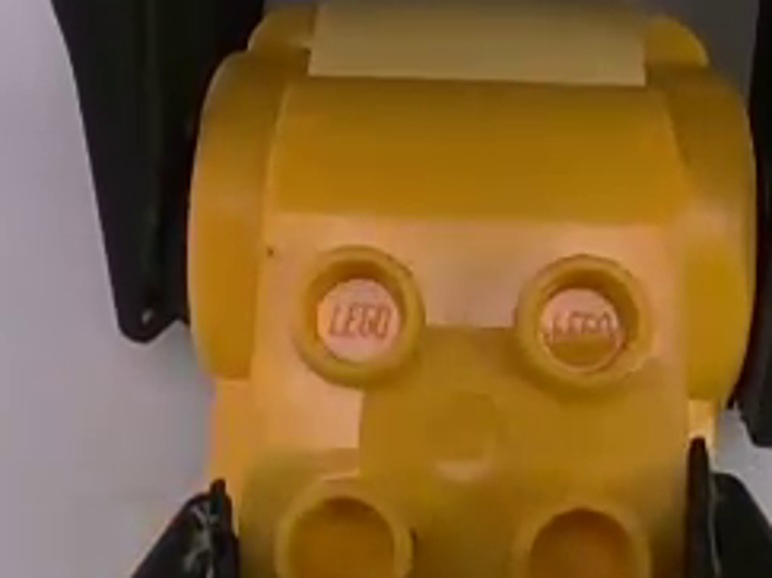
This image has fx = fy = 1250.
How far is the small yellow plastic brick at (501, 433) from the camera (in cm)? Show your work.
Real size: about 3.7 cm
Opposite edges: (214, 433), (690, 433)
Size in pixels = 690 - 214 = 476 px
Distance = focal length * real size / size in pixels = 1250 * 3.7 / 476 = 9.7 cm
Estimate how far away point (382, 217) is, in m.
0.095
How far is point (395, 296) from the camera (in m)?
0.092
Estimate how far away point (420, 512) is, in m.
0.088
